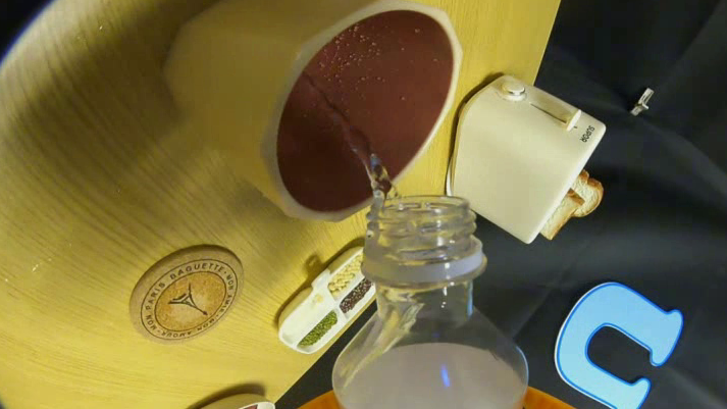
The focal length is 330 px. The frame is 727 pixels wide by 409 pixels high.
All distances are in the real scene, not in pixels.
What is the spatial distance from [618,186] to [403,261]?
832 millimetres

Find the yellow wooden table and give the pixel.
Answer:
[74,170]

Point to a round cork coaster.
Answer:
(187, 293)

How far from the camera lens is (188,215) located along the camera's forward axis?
0.575 feet

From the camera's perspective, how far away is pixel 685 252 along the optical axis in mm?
526

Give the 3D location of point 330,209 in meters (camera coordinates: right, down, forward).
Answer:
(-0.011, 0.002, 0.107)

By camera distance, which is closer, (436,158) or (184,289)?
(184,289)

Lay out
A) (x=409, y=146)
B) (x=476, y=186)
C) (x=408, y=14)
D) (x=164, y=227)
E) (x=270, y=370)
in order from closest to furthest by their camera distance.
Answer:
(x=408, y=14) → (x=409, y=146) → (x=164, y=227) → (x=270, y=370) → (x=476, y=186)

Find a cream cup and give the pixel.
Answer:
(319, 104)

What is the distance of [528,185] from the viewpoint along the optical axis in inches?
13.71

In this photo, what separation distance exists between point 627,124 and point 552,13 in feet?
1.879

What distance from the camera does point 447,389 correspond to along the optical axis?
7.4 centimetres

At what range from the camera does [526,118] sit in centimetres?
32.5

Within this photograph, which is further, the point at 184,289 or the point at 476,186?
the point at 476,186

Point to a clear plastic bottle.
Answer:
[431,374]

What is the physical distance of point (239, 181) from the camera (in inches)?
7.71

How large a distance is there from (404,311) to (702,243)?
3.129ft

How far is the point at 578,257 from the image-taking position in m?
0.583

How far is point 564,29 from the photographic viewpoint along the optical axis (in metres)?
0.717

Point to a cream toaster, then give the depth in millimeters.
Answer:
[523,155], 327 millimeters

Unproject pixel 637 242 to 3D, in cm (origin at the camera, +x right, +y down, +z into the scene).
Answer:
(61.7, 8.1, 56.9)

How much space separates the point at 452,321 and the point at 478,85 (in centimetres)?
38.1
